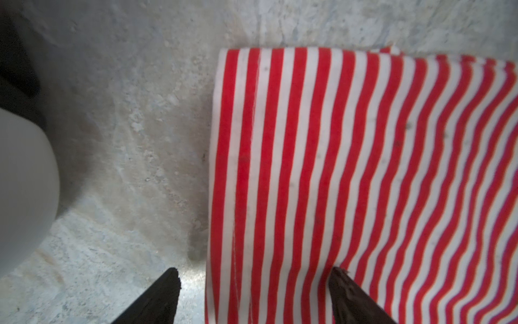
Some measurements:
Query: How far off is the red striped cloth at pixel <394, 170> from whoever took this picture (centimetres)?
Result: 8.7 cm.
